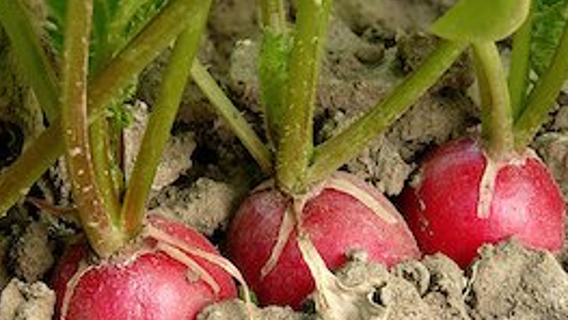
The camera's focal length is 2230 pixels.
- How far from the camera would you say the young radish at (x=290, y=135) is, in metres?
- Somewhere near 0.383 metres.
